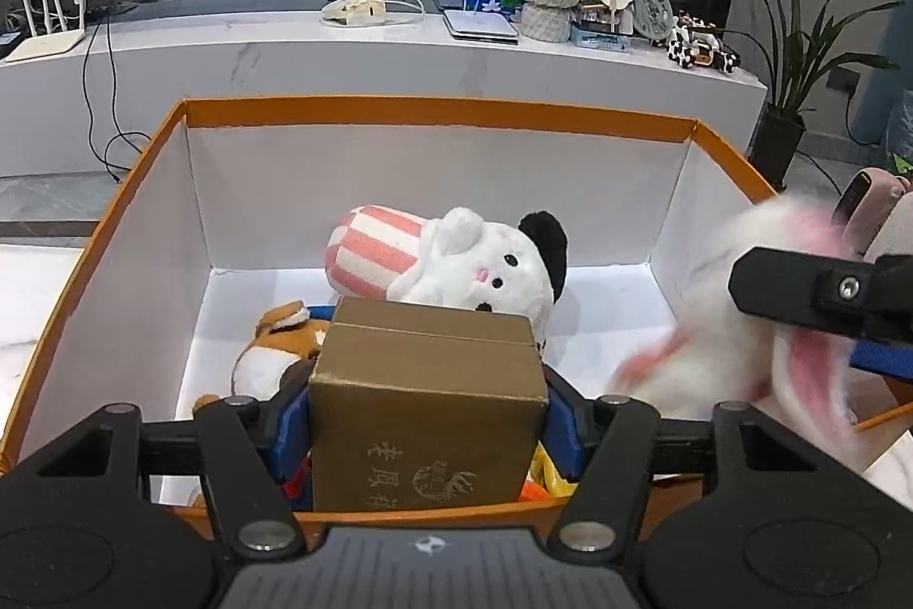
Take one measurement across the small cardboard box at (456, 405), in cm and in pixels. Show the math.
Real size ≈ 5.3 cm
Edge pixels: (310, 405), (546, 405)
Size in pixels = 546 − 310 = 236 px
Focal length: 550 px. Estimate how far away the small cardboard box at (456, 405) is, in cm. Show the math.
Distance = focal length × real size / size in pixels = 550 × 5.3 / 236 = 12.4 cm
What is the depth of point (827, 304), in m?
0.10
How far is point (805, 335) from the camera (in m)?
0.12
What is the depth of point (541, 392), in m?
0.12
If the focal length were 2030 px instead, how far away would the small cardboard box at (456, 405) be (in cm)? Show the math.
Distance = focal length × real size / size in pixels = 2030 × 5.3 / 236 = 45.6 cm
